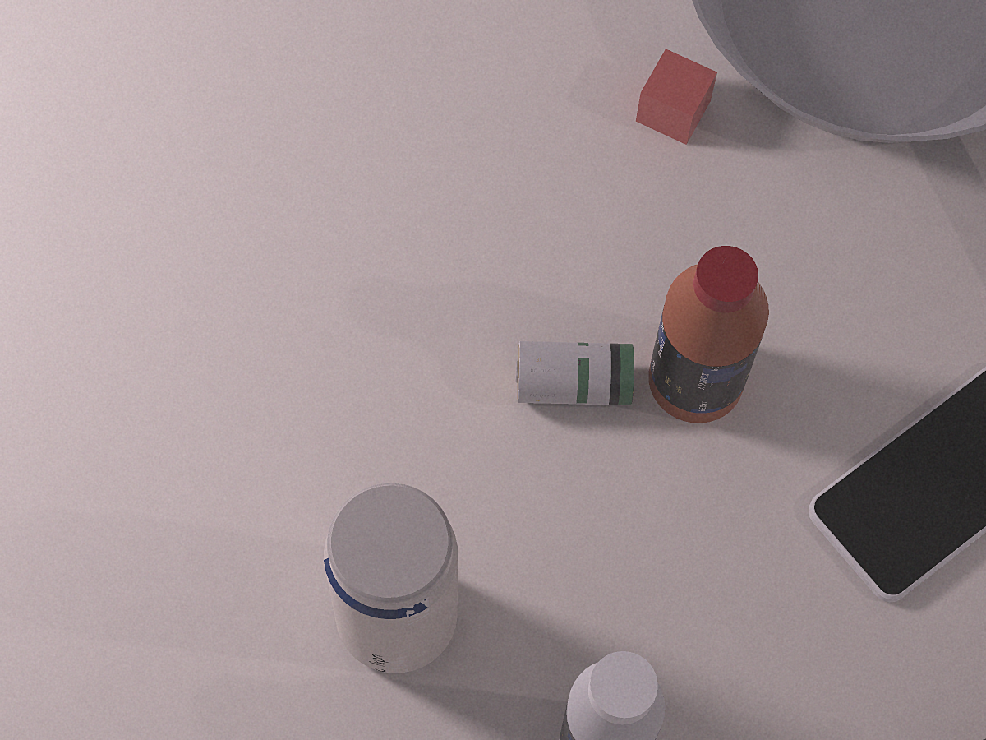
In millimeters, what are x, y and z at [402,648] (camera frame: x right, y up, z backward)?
(-44, -135, -980)

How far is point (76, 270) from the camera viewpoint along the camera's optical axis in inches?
43.83

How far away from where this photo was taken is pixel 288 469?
1.071 meters

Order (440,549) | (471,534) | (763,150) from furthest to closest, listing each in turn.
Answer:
(763,150), (471,534), (440,549)

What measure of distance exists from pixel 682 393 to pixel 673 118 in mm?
173

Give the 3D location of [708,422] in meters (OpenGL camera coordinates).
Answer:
(0.116, -0.028, -1.086)

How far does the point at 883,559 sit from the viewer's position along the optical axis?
3.445 ft

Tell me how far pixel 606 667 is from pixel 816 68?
1.425ft

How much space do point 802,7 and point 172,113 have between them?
0.373 metres

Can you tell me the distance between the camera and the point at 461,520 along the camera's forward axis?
3.485 ft

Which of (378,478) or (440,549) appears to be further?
(378,478)

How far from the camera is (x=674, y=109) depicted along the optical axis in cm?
112.5

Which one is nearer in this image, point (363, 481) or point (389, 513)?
point (389, 513)

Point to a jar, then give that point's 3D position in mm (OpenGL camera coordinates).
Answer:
[393,577], at (-45, -94, -917)

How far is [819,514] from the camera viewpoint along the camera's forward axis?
105.9cm

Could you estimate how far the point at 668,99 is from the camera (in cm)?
112.5

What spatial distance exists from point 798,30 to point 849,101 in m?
0.054

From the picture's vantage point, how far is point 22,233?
44.15 inches
